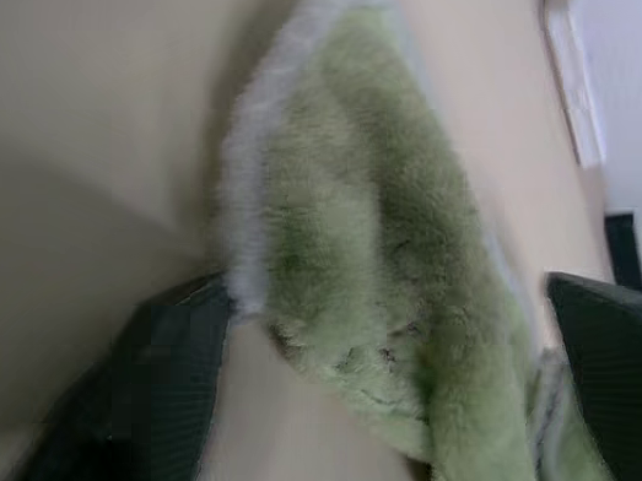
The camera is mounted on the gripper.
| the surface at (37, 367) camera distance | 7 centimeters |
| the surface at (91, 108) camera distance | 8 centimeters |
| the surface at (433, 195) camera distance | 12 centimeters |
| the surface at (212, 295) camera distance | 9 centimeters |
